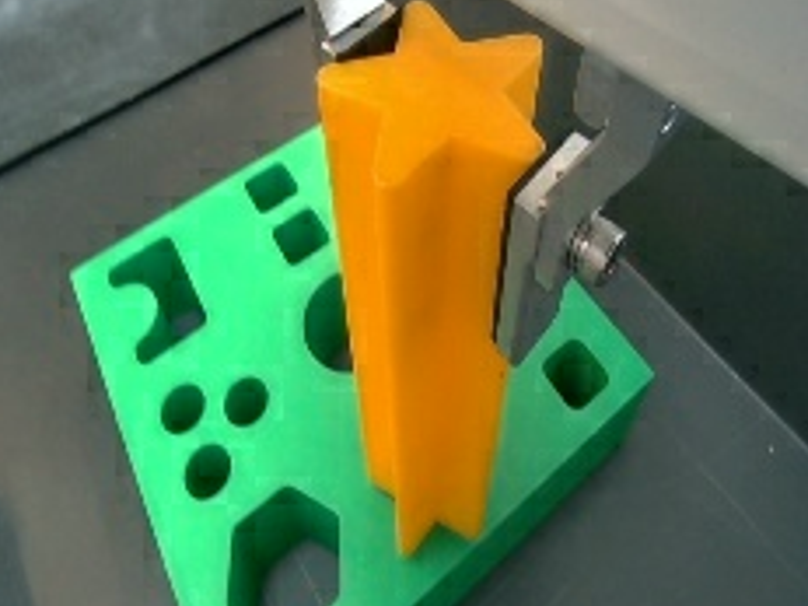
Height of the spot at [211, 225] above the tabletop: 5 cm.
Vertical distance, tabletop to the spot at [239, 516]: 5 cm.
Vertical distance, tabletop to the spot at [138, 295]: 5 cm.
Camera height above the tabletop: 28 cm.
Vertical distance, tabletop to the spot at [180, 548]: 5 cm.
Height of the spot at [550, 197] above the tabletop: 20 cm.
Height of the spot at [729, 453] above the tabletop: 0 cm.
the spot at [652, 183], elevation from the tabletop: 5 cm.
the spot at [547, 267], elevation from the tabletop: 19 cm.
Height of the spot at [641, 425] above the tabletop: 0 cm.
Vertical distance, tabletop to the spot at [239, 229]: 5 cm.
